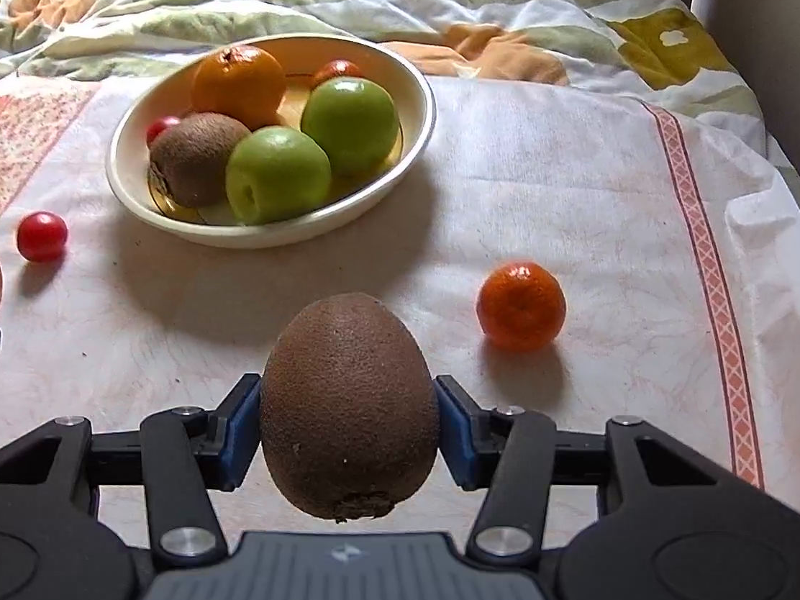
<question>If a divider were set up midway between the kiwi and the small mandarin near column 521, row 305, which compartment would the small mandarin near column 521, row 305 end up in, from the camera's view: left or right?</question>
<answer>Right</answer>
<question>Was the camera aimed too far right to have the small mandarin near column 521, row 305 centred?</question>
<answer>No</answer>
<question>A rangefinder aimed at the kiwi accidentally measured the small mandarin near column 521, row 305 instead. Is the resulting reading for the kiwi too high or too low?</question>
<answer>Too high</answer>
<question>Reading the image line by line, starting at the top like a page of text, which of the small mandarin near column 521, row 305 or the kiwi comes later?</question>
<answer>The kiwi</answer>
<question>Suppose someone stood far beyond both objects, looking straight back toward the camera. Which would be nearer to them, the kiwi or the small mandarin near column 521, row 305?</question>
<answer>The small mandarin</answer>
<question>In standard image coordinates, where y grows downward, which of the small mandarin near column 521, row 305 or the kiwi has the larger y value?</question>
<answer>The kiwi</answer>
